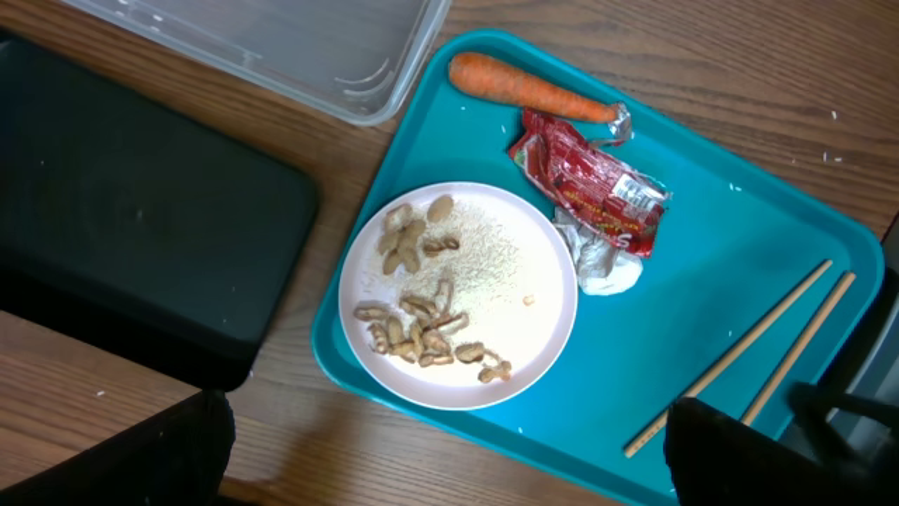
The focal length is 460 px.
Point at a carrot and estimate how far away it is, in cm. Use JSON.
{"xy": [485, 78], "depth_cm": 31.7}
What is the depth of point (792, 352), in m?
0.396
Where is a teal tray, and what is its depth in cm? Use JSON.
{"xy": [747, 232], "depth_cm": 37.6}
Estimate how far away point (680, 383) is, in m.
0.403
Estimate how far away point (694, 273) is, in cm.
38.2
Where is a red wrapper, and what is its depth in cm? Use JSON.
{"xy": [592, 183], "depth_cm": 34.6}
